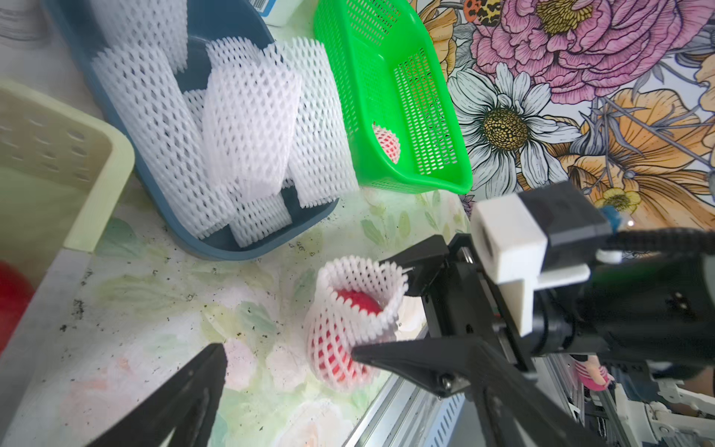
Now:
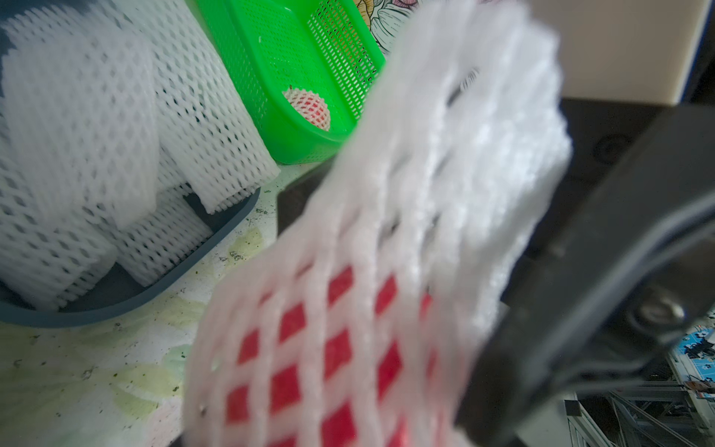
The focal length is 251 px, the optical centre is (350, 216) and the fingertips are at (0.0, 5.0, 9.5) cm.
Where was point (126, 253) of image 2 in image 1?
[236, 218]
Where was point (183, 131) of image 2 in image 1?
[302, 141]
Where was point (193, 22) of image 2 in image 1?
[328, 66]
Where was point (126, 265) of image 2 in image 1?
[233, 227]
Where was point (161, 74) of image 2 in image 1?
[300, 100]
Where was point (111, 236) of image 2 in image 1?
[234, 203]
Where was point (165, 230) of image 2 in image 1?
[265, 209]
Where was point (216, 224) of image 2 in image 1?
[295, 216]
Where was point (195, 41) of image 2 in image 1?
[327, 80]
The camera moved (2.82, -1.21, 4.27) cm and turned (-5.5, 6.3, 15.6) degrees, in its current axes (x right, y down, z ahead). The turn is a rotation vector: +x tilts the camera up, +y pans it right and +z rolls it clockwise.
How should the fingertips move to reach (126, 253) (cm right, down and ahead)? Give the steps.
Match in image 1: (236, 218)
Lens distortion: small
Corrected for the turn = (236, 218) rotated by (5.5, -6.3, -15.6) degrees = (203, 230)
Shift in x = 203 - 126 = 77 px
Pixels from centre = 203 - 350 = -147 px
Depth = (focal length × move right - pixels from centre × move ahead) / shift = (251 × 2.82 - (-147) × 4.27) / 77 = (707.82 - (-627.69)) / 77 = 1335.51 / 77 = 17.3 cm
Right of the camera = (x - centre x) × depth / focal length = (126 - 350) × 17.3 / 251 = -15.4 cm
Down from the camera = (y - centre y) × depth / focal length = (253 - 216) × 17.3 / 251 = 2.6 cm
From the fingertips = (right, down, depth) - fingertips = (-15.4, 2.6, 17.3) - (0.0, 5.0, 9.5) = (-15.4, -2.4, 7.8) cm
Between the fingers? no
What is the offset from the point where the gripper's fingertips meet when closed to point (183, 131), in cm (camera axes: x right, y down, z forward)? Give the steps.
Match in image 1: (302, 141)
Lens distortion: small
Corrected for the turn = (302, 141) rotated by (5.5, -6.3, -15.6) degrees = (248, 132)
Shift in x = 248 - 183 = 65 px
Pixels from centre = 248 - 350 = -102 px
Depth = (focal length × move right - pixels from centre × move ahead) / shift = (251 × 2.82 - (-102) × 4.27) / 65 = (707.82 - (-435.54)) / 65 = 1143.36 / 65 = 17.6 cm
Right of the camera ≈ -11.7 cm
Down from the camera ≈ -5.5 cm
From the fingertips = (right, down, depth) - fingertips = (-11.7, -5.5, 17.6) - (0.0, 5.0, 9.5) = (-11.7, -10.5, 8.1) cm
Between the fingers? no
